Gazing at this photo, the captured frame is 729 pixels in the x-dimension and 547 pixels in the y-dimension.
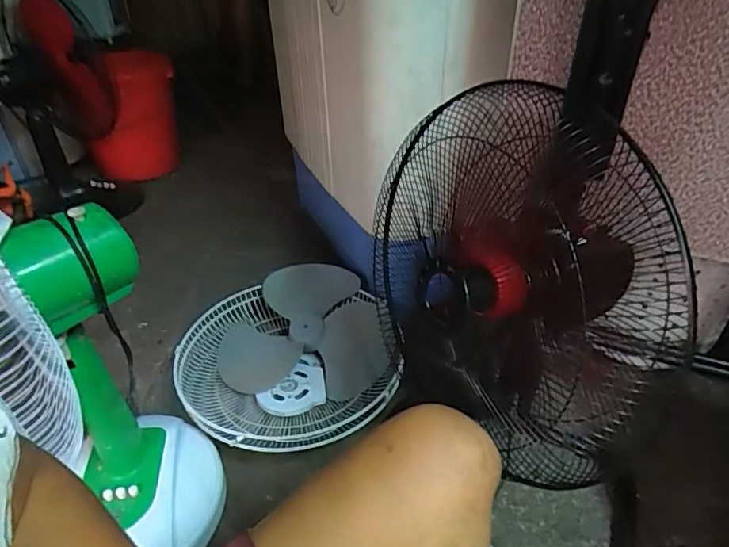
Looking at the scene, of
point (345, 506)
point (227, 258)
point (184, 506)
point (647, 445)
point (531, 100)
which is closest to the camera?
point (345, 506)

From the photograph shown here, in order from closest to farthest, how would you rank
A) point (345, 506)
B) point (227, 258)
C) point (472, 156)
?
point (345, 506) → point (472, 156) → point (227, 258)

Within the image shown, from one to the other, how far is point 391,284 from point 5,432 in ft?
2.270

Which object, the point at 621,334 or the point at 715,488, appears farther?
the point at 715,488

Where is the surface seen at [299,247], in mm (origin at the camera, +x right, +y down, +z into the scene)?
(-169, -66, 1332)

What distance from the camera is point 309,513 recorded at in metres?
0.402

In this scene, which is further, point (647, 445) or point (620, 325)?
point (647, 445)

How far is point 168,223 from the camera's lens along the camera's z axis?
4.948 feet

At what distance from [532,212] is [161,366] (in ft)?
2.552

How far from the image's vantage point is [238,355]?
3.306 feet

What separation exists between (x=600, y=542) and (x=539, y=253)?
1.478ft

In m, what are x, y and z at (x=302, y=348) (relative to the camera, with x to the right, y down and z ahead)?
(-0.121, 0.146, 1.006)

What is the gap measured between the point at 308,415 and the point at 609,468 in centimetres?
50.3

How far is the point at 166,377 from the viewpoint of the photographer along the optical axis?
1.016 m

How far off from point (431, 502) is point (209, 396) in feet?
2.071

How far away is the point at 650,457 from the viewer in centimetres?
85.8

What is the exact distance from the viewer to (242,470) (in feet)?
2.845

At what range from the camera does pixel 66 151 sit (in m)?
1.430

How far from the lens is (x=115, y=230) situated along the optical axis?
580mm

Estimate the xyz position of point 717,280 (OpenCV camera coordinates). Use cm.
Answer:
(58.5, 1.1, 85.6)

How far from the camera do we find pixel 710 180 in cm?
69.4

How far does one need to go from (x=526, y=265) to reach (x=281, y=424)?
0.504m

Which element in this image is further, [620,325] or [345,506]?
[620,325]
